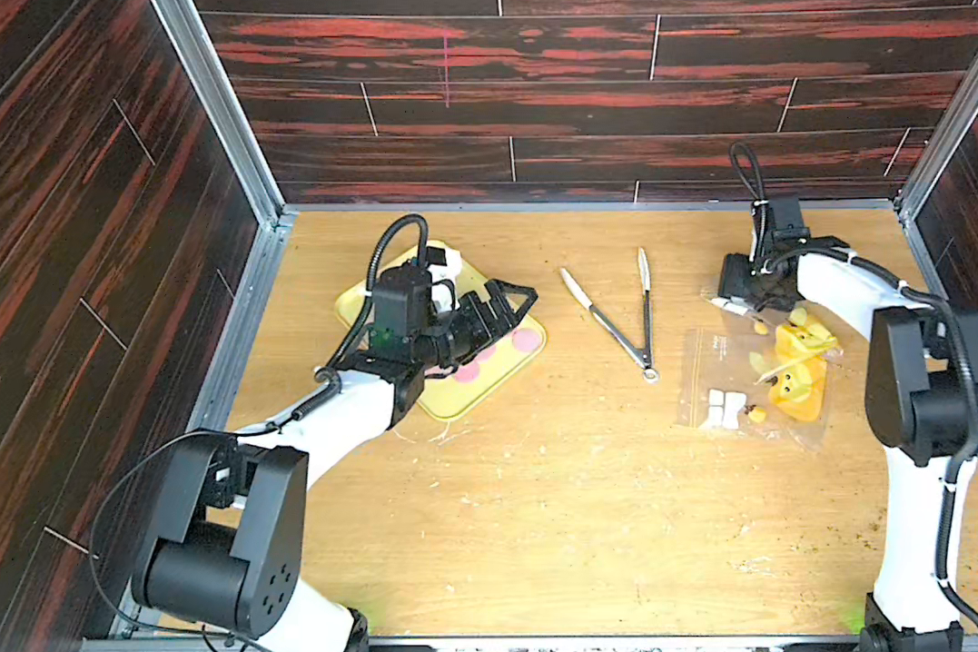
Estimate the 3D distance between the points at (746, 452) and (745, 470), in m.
0.025
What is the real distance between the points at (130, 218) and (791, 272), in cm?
83.5
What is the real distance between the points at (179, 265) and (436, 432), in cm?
44.7
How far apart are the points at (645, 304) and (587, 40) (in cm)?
41.2
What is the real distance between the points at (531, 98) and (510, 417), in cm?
49.1
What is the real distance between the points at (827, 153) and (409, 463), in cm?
85.4
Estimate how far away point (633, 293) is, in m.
1.092
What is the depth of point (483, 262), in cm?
114.1
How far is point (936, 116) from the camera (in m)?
1.096
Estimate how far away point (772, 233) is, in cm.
84.8
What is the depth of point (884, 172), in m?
1.198
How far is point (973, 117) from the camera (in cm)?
106.2
